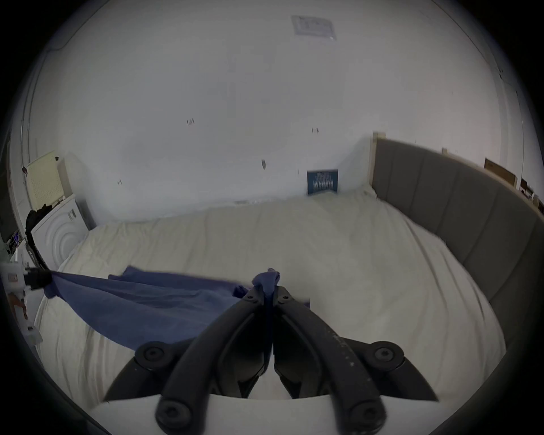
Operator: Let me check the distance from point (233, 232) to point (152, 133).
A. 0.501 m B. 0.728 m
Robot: B
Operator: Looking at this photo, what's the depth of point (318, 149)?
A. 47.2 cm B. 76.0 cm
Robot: B
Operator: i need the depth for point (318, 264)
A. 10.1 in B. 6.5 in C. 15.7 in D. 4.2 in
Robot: C
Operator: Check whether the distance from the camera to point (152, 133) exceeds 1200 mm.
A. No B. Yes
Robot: A
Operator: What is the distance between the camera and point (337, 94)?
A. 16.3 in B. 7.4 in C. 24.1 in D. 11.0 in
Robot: C
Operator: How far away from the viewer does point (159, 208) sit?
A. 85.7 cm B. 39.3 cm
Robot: A
